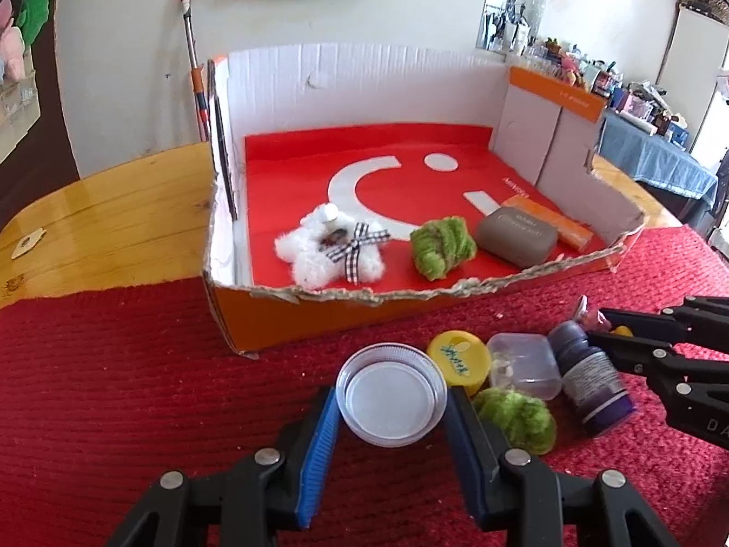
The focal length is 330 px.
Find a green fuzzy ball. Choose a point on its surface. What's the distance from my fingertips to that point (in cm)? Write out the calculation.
Where the fingertips would meet: pixel (390, 394), depth: about 13.1 cm
Green fuzzy ball: pixel (443, 244), depth: about 16.9 cm
Ahead = object depth - fingertip depth = 16.9 - 13.1 = 3.8 cm
Right of the fingertips: about 2.7 cm
Down from the fingertips: about -6.7 cm
Straight-line distance = sqrt(ahead^2 + right^2 + down^2) = sqrt(3.8^2 + 2.7^2 + (-6.7)^2) = 8.2 cm
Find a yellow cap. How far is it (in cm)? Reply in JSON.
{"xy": [461, 356], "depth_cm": 14.1}
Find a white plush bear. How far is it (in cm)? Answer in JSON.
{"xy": [302, 246], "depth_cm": 16.6}
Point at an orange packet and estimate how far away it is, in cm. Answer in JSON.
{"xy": [575, 234], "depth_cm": 21.3}
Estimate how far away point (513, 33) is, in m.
0.98
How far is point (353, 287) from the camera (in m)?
0.16
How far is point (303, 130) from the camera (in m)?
0.26
